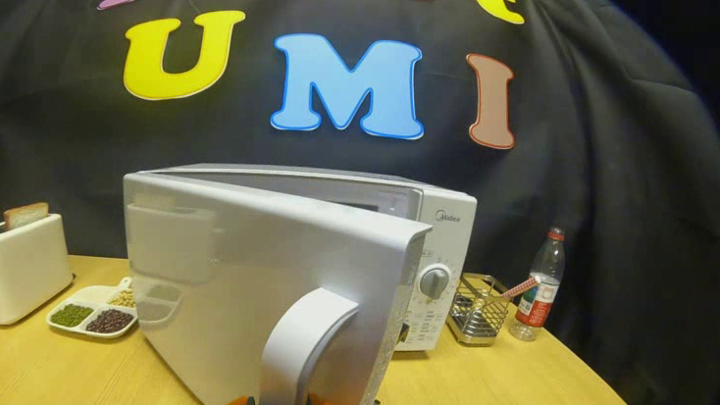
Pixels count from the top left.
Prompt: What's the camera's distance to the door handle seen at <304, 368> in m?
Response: The range from the camera to the door handle seen at <304, 368> is 0.098 metres.

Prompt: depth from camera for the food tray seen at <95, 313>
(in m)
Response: The camera is separated from the food tray seen at <95, 313> by 0.328 metres.

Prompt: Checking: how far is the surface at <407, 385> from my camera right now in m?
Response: The image puts the surface at <407, 385> at a depth of 0.317 metres.

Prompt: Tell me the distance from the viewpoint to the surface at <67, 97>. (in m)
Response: The estimated depth of the surface at <67, 97> from the camera is 0.544 metres.

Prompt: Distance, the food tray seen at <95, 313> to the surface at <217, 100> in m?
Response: The distance separating the food tray seen at <95, 313> and the surface at <217, 100> is roughly 0.576 metres.

